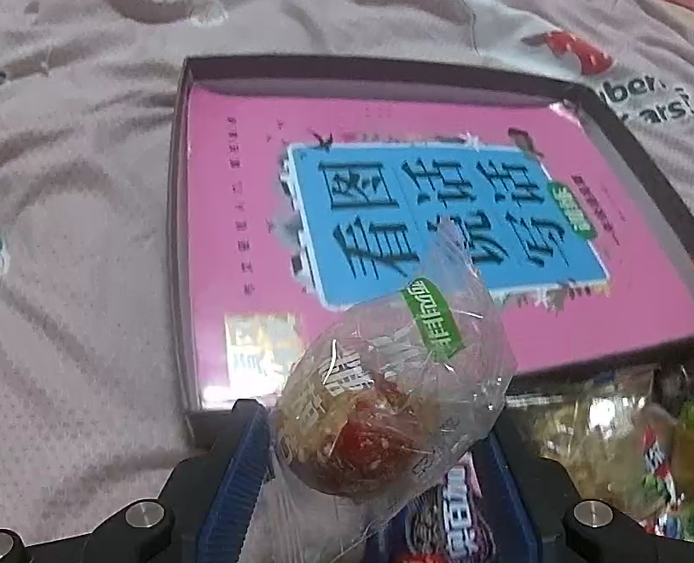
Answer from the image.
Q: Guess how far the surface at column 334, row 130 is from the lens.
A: about 31.1 cm
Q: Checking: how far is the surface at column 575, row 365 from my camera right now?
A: about 19.8 cm
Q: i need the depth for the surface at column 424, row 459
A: about 10.3 cm
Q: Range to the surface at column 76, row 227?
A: about 23.2 cm
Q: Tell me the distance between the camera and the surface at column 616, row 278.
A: about 27.7 cm
